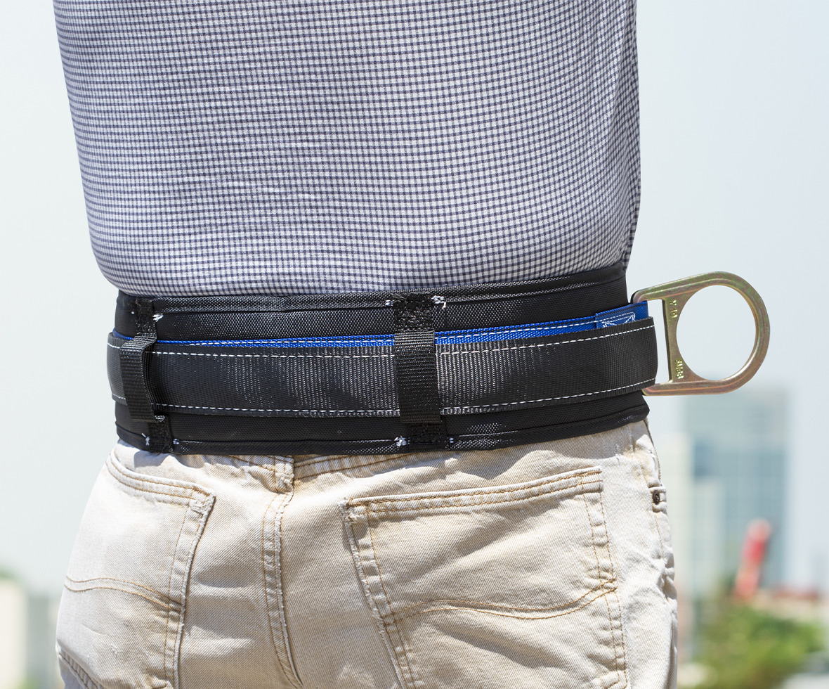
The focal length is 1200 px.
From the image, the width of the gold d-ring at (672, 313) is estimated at 3.3 in.
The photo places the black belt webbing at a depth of 30.4 in.
